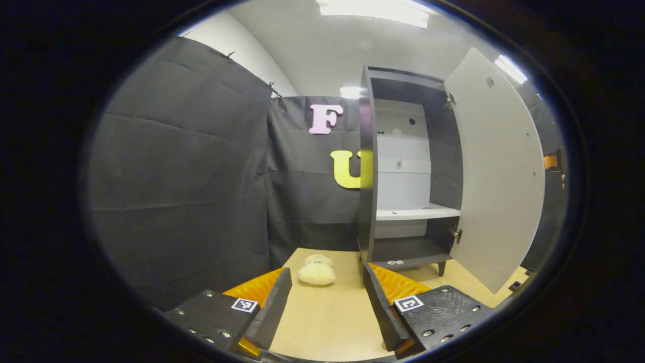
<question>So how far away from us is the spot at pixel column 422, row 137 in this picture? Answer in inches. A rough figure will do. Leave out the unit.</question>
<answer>30</answer>
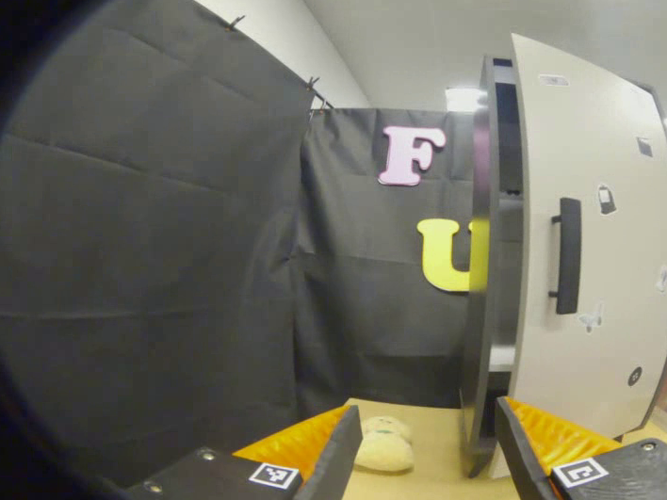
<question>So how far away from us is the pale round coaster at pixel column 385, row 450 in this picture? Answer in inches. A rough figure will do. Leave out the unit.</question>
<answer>20</answer>
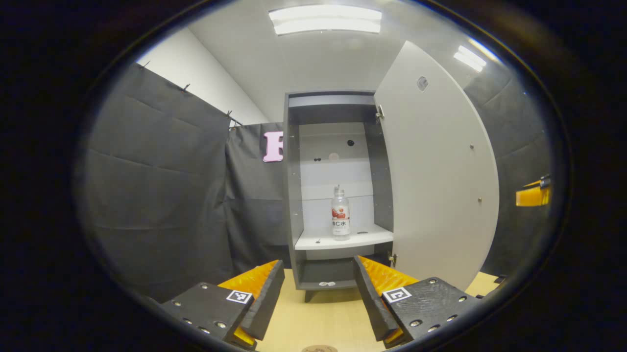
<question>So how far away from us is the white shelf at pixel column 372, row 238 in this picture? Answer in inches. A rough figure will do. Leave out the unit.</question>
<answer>20</answer>
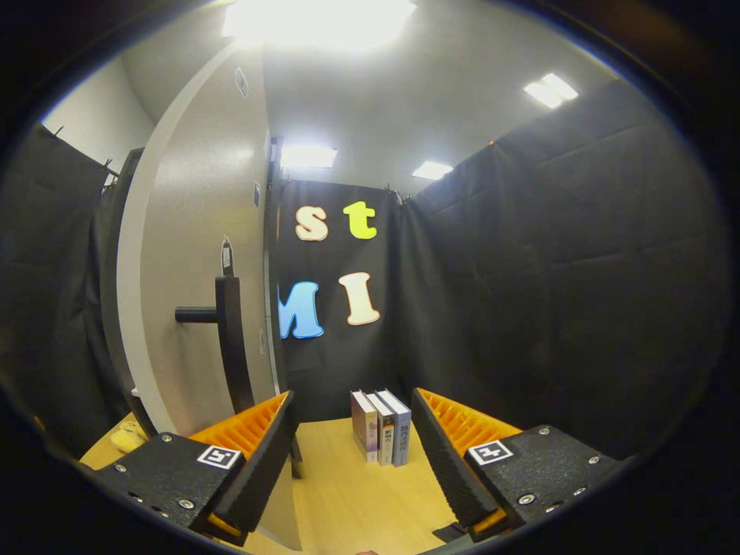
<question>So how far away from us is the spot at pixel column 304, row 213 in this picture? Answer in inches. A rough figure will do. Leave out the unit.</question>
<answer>16</answer>
